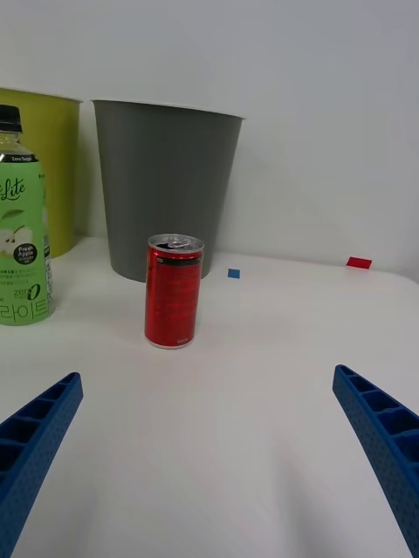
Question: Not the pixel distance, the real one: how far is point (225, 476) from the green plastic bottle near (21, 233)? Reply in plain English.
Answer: Somewhere around 0.270 m.

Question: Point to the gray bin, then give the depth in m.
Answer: (165, 193), 0.423 m

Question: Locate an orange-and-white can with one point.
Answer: I can't see the orange-and-white can here.

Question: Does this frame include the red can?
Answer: yes

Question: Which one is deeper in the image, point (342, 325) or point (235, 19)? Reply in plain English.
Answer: That's point (235, 19).

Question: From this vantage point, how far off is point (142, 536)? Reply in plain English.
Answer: 0.184 m, roughly.

